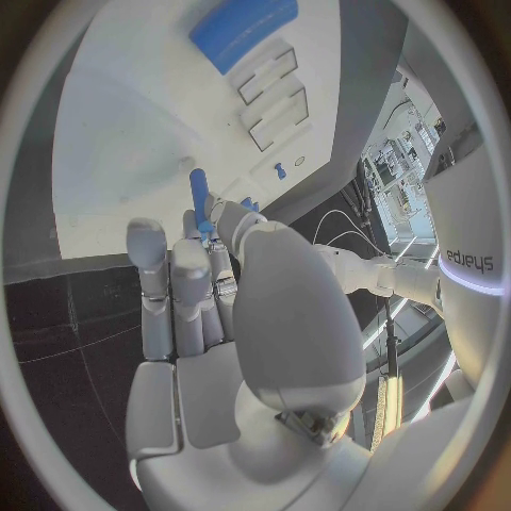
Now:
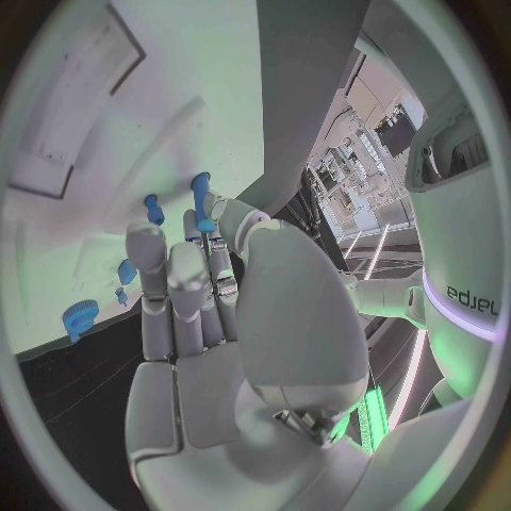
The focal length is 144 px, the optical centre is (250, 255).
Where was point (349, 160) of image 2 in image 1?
[409, 155]
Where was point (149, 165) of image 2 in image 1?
[281, 148]
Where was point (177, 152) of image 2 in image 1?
[292, 145]
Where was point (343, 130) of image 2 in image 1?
[402, 122]
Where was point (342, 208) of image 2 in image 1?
[398, 206]
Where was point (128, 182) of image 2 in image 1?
[270, 154]
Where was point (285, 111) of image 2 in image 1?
[345, 124]
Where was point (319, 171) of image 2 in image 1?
[377, 163]
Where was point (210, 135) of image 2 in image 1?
[307, 139]
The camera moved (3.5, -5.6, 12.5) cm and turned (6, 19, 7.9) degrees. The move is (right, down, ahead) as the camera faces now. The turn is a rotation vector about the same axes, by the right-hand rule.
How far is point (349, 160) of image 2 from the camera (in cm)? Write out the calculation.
In image 1: (409, 155)
Lens distortion: too large to triangulate
Depth by eye: about 271.8 cm
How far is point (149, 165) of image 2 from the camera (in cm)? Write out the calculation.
In image 1: (281, 148)
Lens distortion: too large to triangulate
Depth by eye: about 8.1 cm
